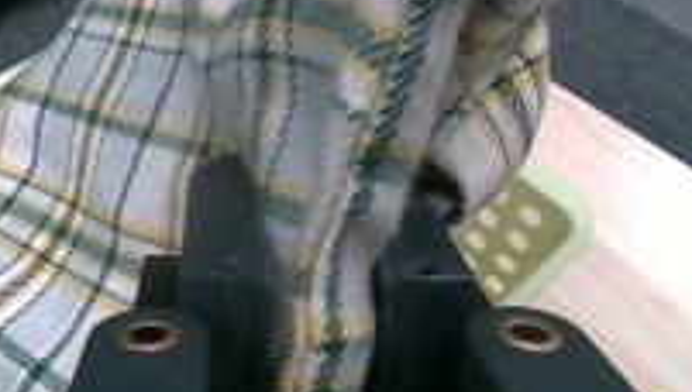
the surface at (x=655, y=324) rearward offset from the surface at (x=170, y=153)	0.242 m
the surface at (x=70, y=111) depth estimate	0.125 m
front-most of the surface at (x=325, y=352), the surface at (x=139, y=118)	The surface at (x=325, y=352)
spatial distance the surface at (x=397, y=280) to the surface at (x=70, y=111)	0.075 m
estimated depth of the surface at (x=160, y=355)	0.066 m
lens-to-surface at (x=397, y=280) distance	0.076 m
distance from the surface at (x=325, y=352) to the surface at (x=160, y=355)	0.017 m
